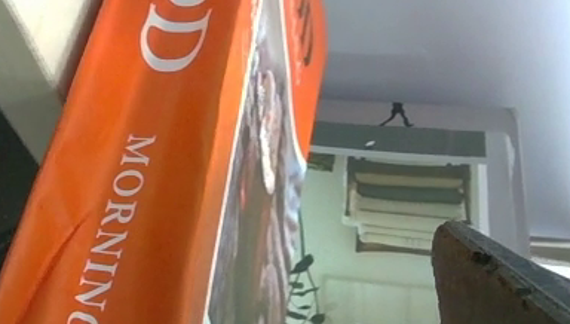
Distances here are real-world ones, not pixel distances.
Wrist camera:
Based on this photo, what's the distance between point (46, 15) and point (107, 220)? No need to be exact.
0.04 m

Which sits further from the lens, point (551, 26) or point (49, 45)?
point (551, 26)

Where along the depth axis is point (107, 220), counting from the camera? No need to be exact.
0.11 m

